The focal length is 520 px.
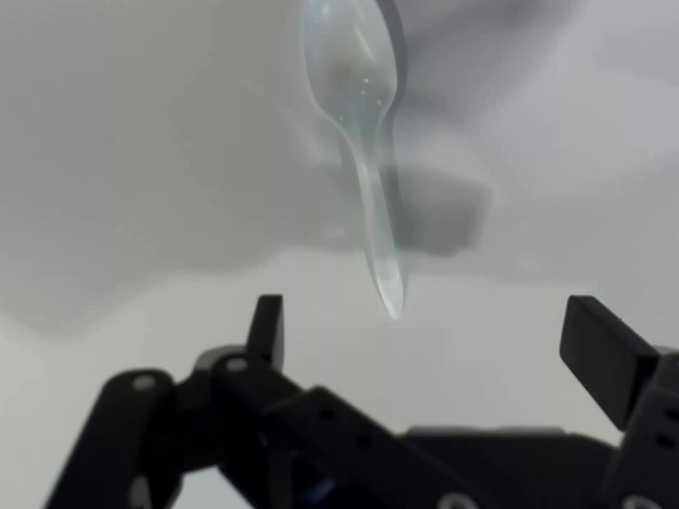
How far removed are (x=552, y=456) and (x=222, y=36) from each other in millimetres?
170

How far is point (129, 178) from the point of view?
0.719ft

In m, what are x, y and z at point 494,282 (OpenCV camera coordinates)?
(0.072, 0.013, 0.244)

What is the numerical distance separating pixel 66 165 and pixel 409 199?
14.6 centimetres

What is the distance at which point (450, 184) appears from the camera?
0.714ft

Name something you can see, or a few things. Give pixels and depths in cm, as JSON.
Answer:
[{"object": "spoon", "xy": [379, 213], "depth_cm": 22.5}]

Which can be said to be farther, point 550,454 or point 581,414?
point 581,414

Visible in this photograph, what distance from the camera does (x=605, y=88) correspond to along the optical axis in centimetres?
19.6

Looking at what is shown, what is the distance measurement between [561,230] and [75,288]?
0.229 meters

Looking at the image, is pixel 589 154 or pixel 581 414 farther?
pixel 581 414

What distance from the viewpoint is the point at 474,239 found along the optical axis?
232 mm

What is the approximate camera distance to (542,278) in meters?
0.242

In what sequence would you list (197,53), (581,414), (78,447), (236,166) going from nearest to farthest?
1. (78,447)
2. (197,53)
3. (236,166)
4. (581,414)

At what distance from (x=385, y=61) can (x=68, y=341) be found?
214 mm

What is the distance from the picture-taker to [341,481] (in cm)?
8.0

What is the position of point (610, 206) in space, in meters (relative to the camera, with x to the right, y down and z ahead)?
(0.113, -0.020, 0.222)

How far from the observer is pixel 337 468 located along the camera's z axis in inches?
3.16

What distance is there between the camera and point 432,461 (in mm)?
78
